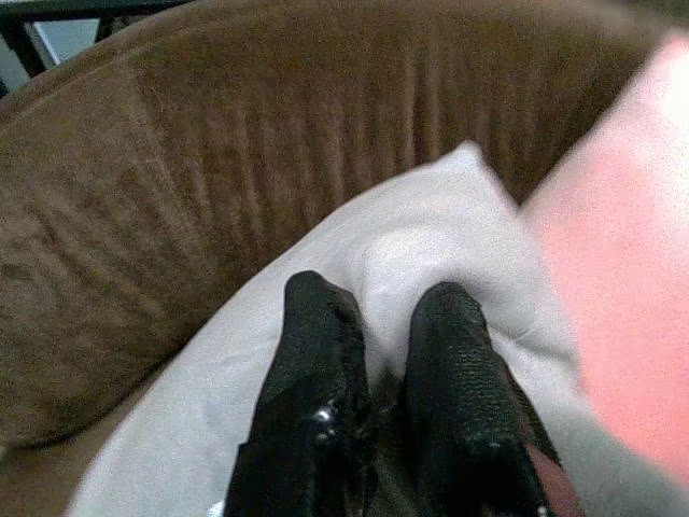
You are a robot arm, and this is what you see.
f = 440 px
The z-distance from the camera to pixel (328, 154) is 47cm.
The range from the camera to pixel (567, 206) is 28cm.
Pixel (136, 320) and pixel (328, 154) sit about 30cm from each other.
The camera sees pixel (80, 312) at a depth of 47cm.
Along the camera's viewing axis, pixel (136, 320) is 51cm out.
